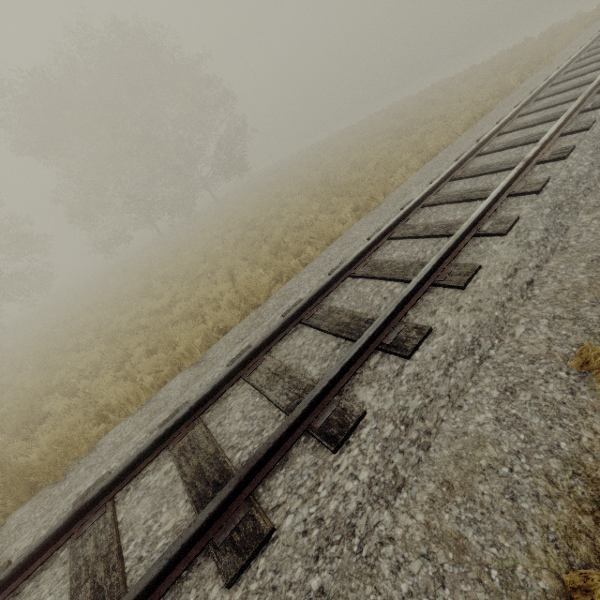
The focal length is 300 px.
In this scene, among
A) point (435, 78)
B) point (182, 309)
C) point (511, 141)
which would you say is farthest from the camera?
point (435, 78)

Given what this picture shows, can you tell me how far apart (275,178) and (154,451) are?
954 inches

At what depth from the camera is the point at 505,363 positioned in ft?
9.25

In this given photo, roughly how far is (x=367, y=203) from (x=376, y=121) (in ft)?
73.8

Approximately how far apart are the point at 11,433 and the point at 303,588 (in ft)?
28.5

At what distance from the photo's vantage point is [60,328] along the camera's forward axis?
16172mm

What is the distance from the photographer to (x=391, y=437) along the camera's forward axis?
8.64 ft

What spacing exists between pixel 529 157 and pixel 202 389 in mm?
6760

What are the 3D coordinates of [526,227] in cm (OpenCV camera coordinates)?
(309, -99, 409)

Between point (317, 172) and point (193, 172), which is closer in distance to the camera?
point (317, 172)

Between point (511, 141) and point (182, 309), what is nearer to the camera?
point (511, 141)

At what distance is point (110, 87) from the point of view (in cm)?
2330

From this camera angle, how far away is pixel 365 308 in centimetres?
428

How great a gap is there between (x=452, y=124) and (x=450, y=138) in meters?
2.59

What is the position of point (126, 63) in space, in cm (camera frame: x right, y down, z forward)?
(-1397, -1901, 2409)

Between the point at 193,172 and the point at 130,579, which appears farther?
the point at 193,172

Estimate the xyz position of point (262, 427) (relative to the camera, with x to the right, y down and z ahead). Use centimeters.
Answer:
(-41, 143, 335)

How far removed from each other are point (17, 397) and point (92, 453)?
7.44 m

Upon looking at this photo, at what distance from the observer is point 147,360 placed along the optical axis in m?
6.89

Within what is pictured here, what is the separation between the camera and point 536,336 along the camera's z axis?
289 cm

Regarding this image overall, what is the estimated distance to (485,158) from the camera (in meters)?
6.81

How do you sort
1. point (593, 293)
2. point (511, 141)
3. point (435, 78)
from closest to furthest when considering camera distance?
point (593, 293) → point (511, 141) → point (435, 78)
